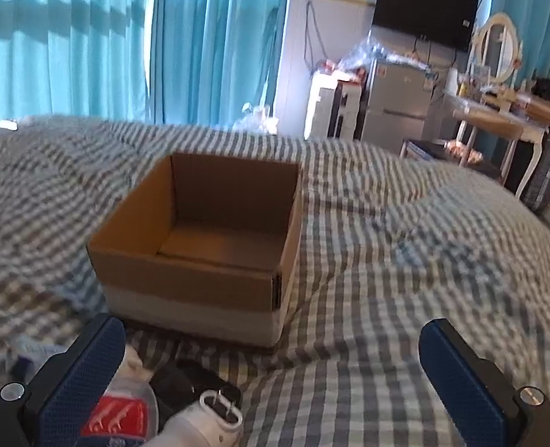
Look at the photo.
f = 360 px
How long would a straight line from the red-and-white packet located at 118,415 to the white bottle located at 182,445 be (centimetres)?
Around 4.9 cm

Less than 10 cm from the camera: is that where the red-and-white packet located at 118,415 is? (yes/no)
No

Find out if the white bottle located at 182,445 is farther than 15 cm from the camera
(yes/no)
Yes

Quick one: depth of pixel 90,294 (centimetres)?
Around 36.4 cm

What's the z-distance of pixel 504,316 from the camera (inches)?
Around 12.7 in

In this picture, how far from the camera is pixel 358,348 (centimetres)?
Around 28.7 cm

